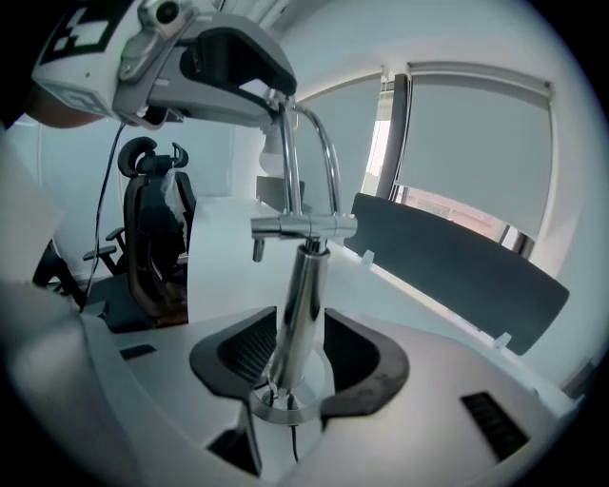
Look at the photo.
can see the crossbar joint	Yes
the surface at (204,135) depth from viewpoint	108 cm
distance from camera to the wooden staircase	No wooden staircase in this image
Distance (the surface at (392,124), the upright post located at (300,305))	93 cm
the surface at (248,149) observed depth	137 cm
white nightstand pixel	No white nightstand in this image
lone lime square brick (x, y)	Lone lime square brick not visible
